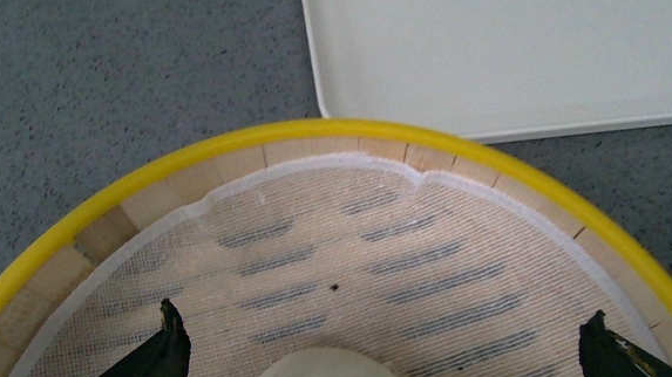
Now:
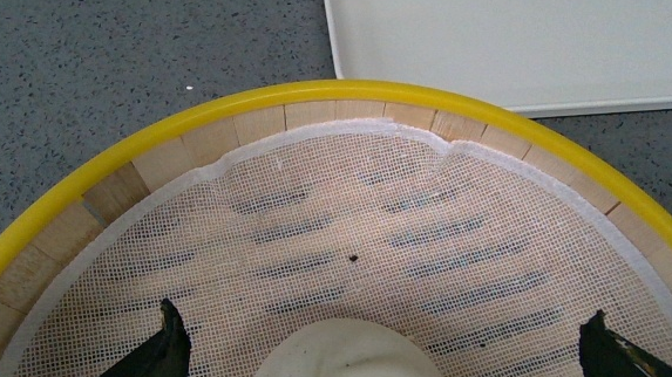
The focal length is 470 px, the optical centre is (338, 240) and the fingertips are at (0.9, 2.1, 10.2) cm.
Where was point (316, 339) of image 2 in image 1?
[293, 370]
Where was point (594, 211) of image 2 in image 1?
[562, 235]
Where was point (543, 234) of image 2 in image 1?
[517, 258]
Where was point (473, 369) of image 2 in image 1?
out of view
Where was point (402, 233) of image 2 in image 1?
[382, 261]
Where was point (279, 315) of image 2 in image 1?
[264, 345]
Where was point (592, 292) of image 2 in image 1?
[566, 313]
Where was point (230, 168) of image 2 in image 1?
[215, 204]
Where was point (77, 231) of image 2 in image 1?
[70, 271]
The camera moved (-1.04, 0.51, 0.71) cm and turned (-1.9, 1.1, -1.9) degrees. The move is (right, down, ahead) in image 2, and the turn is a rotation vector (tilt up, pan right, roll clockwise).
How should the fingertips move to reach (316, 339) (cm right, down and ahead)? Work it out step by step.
Same point in image 1: (293, 370)
Lens distortion: small
Corrected for the turn = (293, 370) rotated by (1.9, -1.1, 1.9) degrees = (280, 352)
Parallax in x = 280 - 316 = -36 px
Pixels from centre = 280 - 338 = -58 px
Depth = (focal length * move right - pixels from centre * move ahead) / parallax = (470 * (-1.04) - (-58) * 0.71) / (-36) = (-488.8 - (-41.18)) / (-36) = -447.62 / (-36) = 12.4 cm
Right of the camera = (x - centre x) * depth / focal length = (316 - 338) * 12.4 / 470 = -0.6 cm
Down from the camera = (y - centre y) * depth / focal length = (339 - 240) * 12.4 / 470 = 2.6 cm
From the fingertips = (right, down, depth) - fingertips = (-0.6, 2.6, 12.4) - (0.9, 2.1, 10.2) = (-1.5, 0.5, 2.2) cm
Between the fingers? no
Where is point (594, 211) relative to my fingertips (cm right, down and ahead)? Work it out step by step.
Same point in image 1: (562, 235)
Lens distortion: small
Corrected for the turn = (562, 235) rotated by (1.9, -1.1, 1.9) degrees = (551, 227)
Parallax in x = 551 - 594 = -43 px
Pixels from centre = 551 - 338 = 213 px
Depth = (focal length * move right - pixels from centre * move ahead) / parallax = (470 * (-1.04) - 213 * 0.71) / (-43) = (-488.8 - 151.23) / (-43) = -640.03 / (-43) = 14.9 cm
Right of the camera = (x - centre x) * depth / focal length = (594 - 338) * 14.9 / 470 = 8.1 cm
Down from the camera = (y - centre y) * depth / focal length = (211 - 240) * 14.9 / 470 = -0.9 cm
From the fingertips = (right, down, depth) - fingertips = (8.1, -0.9, 14.9) - (0.9, 2.1, 10.2) = (7.2, -3.0, 4.7) cm
Between the fingers? no
